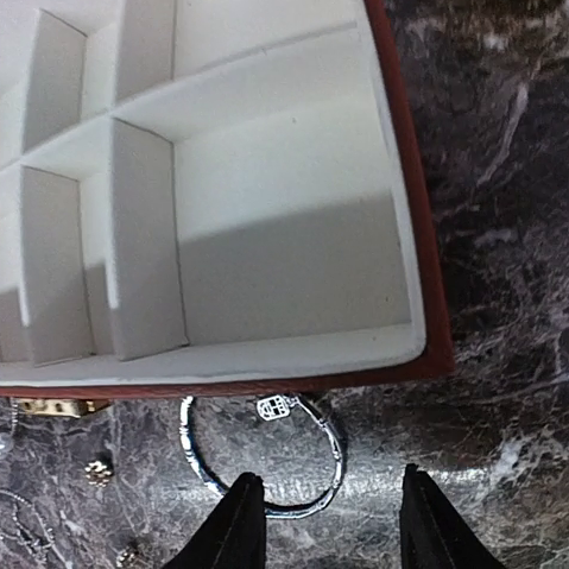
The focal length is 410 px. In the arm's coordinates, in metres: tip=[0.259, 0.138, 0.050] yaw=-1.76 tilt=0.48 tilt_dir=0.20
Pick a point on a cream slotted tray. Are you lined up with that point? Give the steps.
Cream slotted tray: pixel (185, 209)
Spot straight below the gripper: (358, 433)
Offset right in the picture ≈ -0.062 m
Offset up in the picture ≈ 0.079 m
Picture right, in the arm's axes = (cos(yaw), sin(yaw)) = (cos(-1.76), sin(-1.76)) = (-0.188, -0.982)
Picture up, in the arm's axes = (-sin(yaw), cos(yaw)) = (0.982, -0.188)
Move = offset right · picture right + offset up · picture up = -0.062 · (-0.188, -0.982) + 0.079 · (0.982, -0.188) = (0.089, 0.046) m
Goal = tip + move = (0.259, 0.138) + (0.089, 0.046) = (0.348, 0.184) m
Distance to move = √(0.089² + 0.046²) = 0.100 m
Lined up (within 0.02 m)? 0.100 ≥ 0.02, so no
